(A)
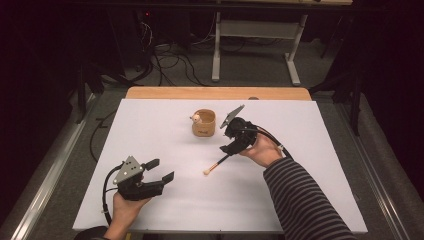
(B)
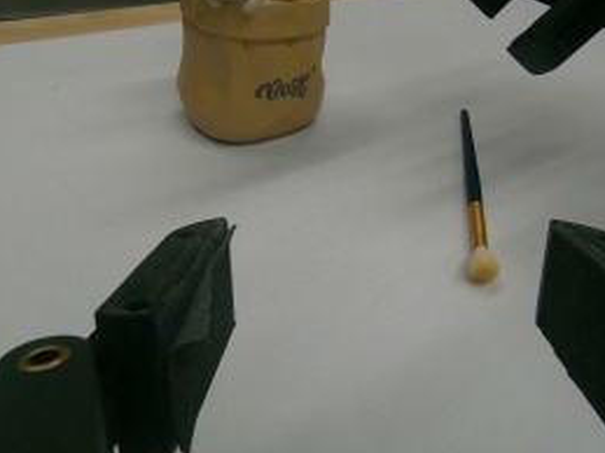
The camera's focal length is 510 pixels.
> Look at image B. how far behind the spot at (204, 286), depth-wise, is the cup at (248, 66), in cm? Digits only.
17.5
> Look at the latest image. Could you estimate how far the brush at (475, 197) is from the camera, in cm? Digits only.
25.9
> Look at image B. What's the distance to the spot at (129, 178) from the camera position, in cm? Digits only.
25.9
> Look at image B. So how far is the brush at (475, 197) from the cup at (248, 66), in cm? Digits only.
13.5
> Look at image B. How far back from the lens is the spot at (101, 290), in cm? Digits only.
20.1
